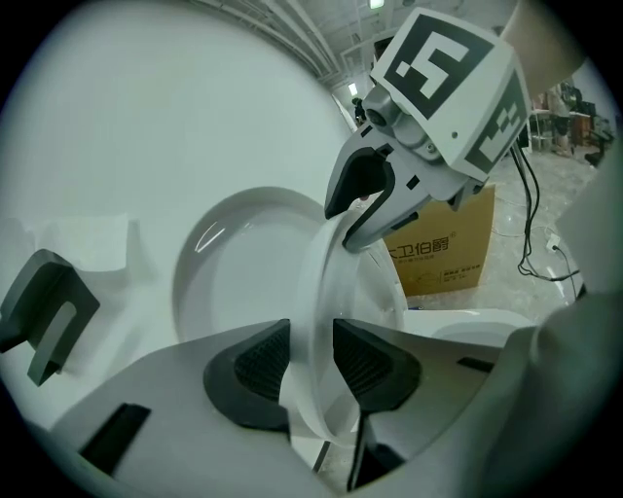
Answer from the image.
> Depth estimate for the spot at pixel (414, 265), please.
69.8 cm
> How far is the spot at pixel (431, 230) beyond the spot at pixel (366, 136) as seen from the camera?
44.1 cm
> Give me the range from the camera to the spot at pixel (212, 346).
4.8 cm
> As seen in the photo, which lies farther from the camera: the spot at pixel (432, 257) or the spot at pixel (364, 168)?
the spot at pixel (432, 257)
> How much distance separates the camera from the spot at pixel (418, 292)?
80.9 cm
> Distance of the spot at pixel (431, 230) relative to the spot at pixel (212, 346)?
77.6 cm
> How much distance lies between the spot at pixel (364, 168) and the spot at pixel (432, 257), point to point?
75.1 cm
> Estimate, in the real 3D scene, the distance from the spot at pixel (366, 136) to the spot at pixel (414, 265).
79.2 cm
